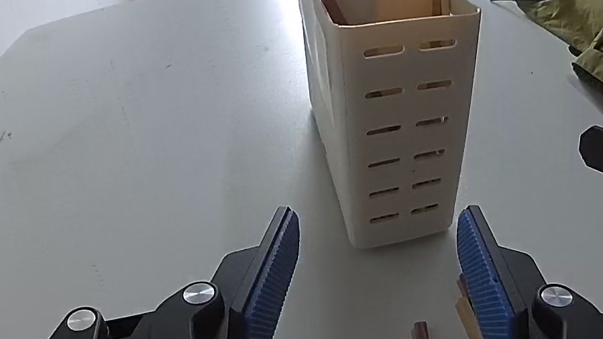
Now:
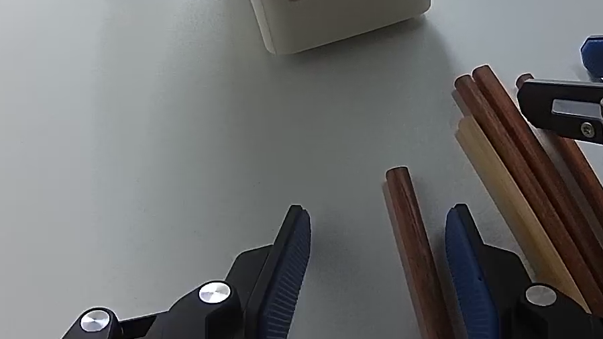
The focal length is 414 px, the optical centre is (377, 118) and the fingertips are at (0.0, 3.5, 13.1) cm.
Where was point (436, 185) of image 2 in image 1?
[443, 338]
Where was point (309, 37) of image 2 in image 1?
[377, 240]
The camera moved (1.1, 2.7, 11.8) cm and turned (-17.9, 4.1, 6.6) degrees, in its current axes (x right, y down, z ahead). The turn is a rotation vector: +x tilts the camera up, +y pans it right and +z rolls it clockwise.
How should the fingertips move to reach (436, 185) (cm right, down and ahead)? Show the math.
In image 1: (443, 338)
Lens distortion: too large to triangulate
Estimated depth: about 13.4 cm
Right of the camera = (x - centre x) * depth / focal length = (436 - 377) * 13.4 / 414 = 1.9 cm
Down from the camera = (y - centre y) * depth / focal length = (185 - 118) * 13.4 / 414 = 2.2 cm
Offset = (right, down, depth) - fingertips = (1.9, 2.2, 13.4) - (0.0, 3.5, 13.1) = (1.9, -1.3, 0.3) cm
Would closing now pinch that exact spot? maybe
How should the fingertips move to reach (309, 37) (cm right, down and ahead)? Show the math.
In image 1: (377, 240)
Lens distortion: too large to triangulate
Estimated depth: about 16.1 cm
Right of the camera = (x - centre x) * depth / focal length = (309 - 377) * 16.1 / 414 = -2.6 cm
Down from the camera = (y - centre y) * depth / focal length = (37 - 118) * 16.1 / 414 = -3.2 cm
Offset = (right, down, depth) - fingertips = (-2.6, -3.2, 16.1) - (0.0, 3.5, 13.1) = (-2.6, -6.7, 3.0) cm
Would closing now pinch that exact spot? no
